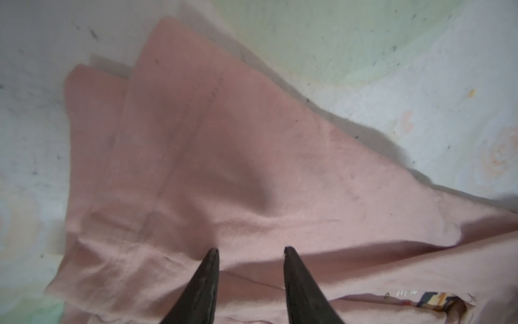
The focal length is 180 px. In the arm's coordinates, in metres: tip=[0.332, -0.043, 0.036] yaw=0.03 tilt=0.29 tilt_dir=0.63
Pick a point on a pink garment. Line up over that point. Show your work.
Pink garment: pixel (290, 172)
Spot straight below the gripper: (244, 239)
Offset right in the image: about 0.026 m
Offset up in the image: about 0.038 m
Image right, in the arm's axes = (cos(yaw), sin(yaw)) = (cos(0.03), sin(0.03)) = (1.000, 0.030)
Image up, in the arm's axes = (-sin(yaw), cos(yaw)) = (-0.030, 1.000)
Move = offset right * image right + offset up * image up = 0.026 * (1.000, 0.030) + 0.038 * (-0.030, 1.000) = (0.025, 0.039) m
Goal = tip + move = (0.332, -0.043) + (0.025, 0.039) = (0.357, -0.004) m
Length of the move = sqrt(0.025^2 + 0.039^2) = 0.046 m
Lined up before the move (within 0.02 m)? 0.046 >= 0.02, so no
